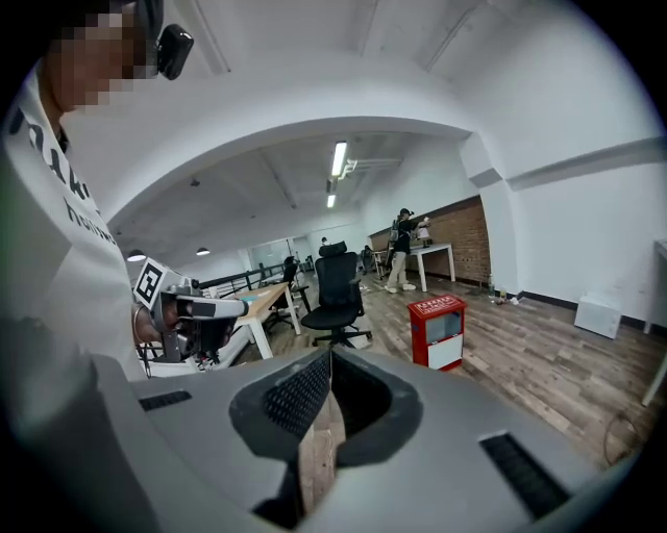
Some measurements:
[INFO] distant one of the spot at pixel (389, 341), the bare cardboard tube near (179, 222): Not in view.
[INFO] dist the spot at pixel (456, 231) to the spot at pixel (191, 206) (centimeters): 657
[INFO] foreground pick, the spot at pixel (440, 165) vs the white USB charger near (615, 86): Not in this picture.
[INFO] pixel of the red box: (439, 331)
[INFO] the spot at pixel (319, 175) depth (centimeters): 423
